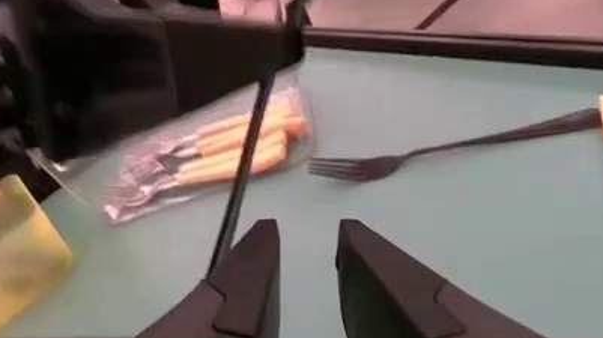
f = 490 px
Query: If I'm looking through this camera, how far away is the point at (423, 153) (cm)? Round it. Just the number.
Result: 38
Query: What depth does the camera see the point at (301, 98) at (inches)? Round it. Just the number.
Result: 20
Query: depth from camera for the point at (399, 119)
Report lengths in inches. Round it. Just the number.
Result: 17
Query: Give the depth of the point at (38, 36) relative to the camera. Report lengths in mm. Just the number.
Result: 135
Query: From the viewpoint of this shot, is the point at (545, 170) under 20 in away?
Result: Yep
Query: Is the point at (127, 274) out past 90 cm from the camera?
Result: Nope
